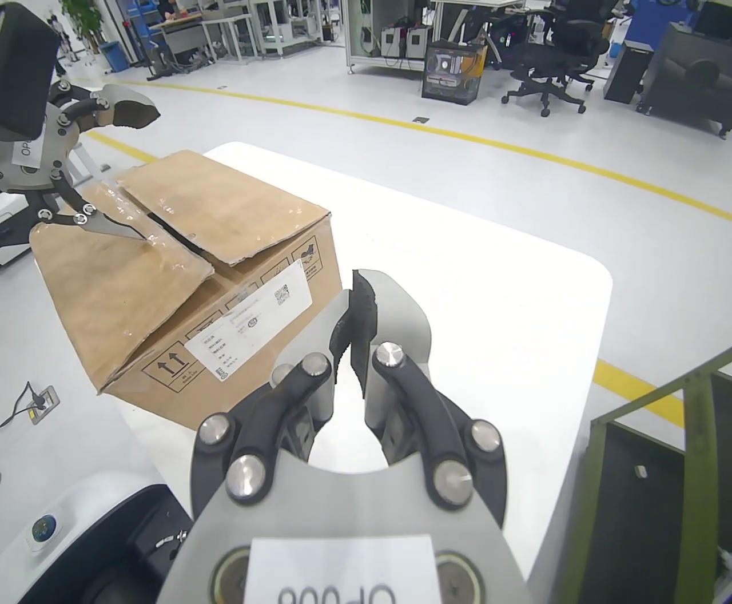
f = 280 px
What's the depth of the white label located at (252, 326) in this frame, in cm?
26.9cm
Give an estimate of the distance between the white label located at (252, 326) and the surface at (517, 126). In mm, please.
2655mm
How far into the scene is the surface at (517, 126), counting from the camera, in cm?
205.0cm
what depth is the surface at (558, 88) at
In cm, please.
215.2cm
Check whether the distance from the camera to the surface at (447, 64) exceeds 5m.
no
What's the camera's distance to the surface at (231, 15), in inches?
155.5in
